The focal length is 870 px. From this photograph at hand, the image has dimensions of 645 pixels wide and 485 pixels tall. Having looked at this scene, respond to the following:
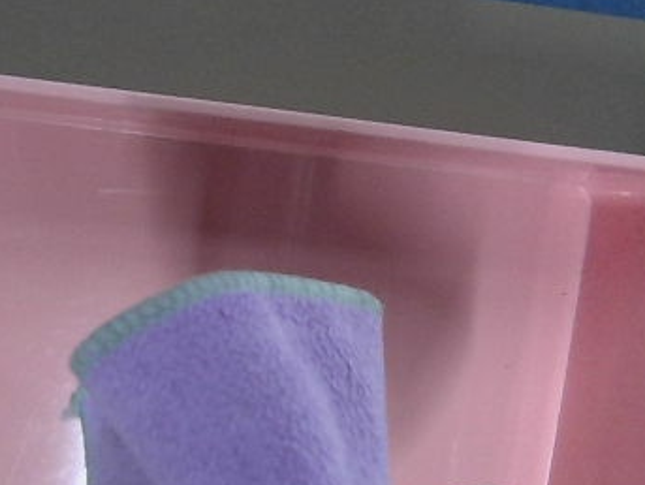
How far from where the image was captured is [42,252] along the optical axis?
34.3 centimetres

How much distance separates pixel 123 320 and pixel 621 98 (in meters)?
0.27

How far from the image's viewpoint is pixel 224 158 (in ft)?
1.16

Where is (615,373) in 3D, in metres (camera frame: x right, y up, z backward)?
(0.119, -0.053, -0.367)

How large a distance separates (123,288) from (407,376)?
0.13m

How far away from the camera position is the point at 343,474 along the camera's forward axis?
0.612 feet

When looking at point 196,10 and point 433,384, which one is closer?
point 196,10

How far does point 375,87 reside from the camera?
36.6 cm

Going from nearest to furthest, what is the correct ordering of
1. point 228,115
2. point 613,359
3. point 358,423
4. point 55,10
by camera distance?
1. point 358,423
2. point 228,115
3. point 55,10
4. point 613,359

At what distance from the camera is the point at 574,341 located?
390mm

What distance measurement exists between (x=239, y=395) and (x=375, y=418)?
0.112 ft

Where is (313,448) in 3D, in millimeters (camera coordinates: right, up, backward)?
(-2, -44, -186)

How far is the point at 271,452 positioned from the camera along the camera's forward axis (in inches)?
7.27

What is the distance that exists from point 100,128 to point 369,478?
20.4cm

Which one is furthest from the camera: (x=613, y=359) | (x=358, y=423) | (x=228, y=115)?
(x=613, y=359)

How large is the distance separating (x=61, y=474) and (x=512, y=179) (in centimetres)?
22.7

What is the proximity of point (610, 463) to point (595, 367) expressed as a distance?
40mm

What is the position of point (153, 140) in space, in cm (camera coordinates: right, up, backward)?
(-6.8, 4.1, -34.7)

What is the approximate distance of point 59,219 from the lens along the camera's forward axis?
34.3 centimetres

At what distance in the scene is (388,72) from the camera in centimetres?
36.6

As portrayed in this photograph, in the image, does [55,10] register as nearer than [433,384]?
Yes

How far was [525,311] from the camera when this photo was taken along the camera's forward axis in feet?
1.27

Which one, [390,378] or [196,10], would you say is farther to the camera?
[390,378]
